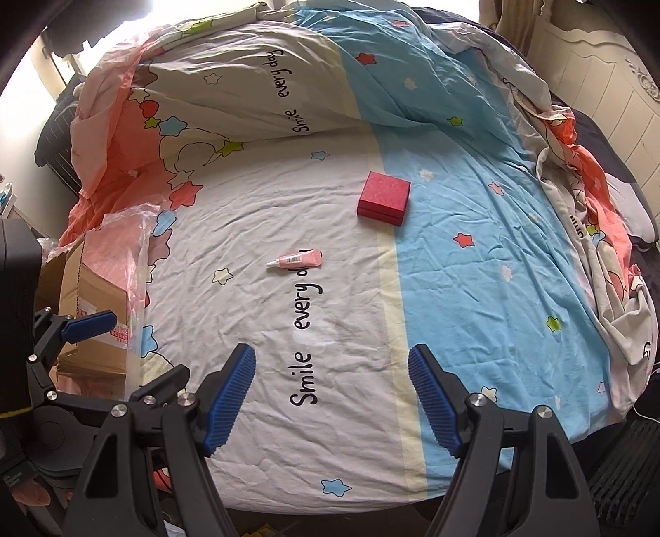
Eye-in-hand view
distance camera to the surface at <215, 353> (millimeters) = 309
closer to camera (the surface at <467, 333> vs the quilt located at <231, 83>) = surface at <467, 333>
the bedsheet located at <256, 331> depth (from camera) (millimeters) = 318
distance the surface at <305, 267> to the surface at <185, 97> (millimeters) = 432
